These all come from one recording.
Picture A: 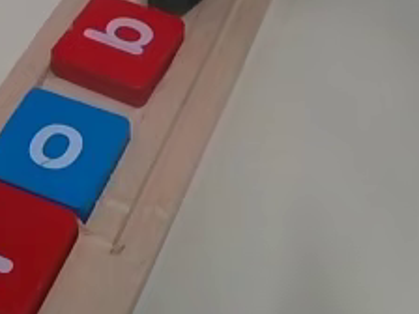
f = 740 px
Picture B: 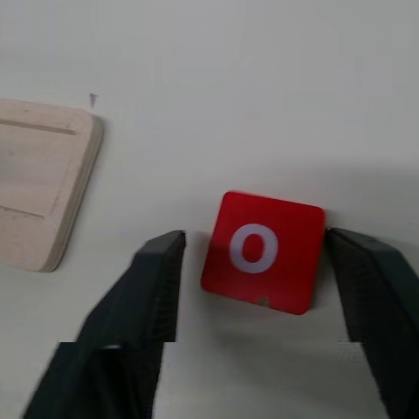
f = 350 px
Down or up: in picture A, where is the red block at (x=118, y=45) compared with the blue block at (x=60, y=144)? Up
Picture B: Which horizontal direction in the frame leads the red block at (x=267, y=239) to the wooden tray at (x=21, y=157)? Left
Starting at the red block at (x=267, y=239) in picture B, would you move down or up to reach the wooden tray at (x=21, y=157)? Up
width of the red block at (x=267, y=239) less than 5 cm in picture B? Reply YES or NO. YES
